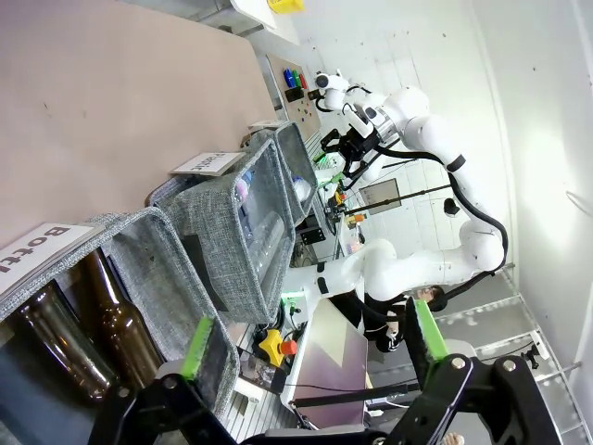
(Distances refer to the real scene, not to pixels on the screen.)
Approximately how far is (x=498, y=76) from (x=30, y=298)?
3479 mm

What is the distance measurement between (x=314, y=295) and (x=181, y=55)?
30.82 inches

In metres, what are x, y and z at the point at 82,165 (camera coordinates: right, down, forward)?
(-0.234, -0.068, 0.312)

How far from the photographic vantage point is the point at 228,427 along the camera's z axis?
638 mm

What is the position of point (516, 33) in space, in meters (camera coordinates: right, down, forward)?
(1.710, -1.507, 1.895)

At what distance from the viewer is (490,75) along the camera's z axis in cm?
268.2

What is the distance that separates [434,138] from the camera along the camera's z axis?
2.527 feet

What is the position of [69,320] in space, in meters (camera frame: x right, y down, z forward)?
(-0.179, 0.073, 0.214)

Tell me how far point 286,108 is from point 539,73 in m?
1.926

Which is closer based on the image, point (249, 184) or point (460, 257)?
point (249, 184)

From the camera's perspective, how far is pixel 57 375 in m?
0.221

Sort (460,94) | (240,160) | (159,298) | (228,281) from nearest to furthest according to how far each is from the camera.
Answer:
1. (159,298)
2. (228,281)
3. (240,160)
4. (460,94)

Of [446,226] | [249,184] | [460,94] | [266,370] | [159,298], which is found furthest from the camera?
[446,226]

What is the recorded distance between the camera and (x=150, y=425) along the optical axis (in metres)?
0.090

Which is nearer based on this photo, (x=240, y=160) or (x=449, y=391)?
(x=449, y=391)

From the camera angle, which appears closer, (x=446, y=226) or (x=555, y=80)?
(x=555, y=80)

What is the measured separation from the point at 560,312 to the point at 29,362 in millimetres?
3685

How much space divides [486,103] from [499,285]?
7.568 ft

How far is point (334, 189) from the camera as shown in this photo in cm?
220.1

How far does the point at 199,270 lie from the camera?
41.8 centimetres

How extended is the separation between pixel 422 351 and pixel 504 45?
3.127 meters

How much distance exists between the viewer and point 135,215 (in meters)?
0.282

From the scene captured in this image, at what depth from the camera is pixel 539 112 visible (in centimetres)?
207.4
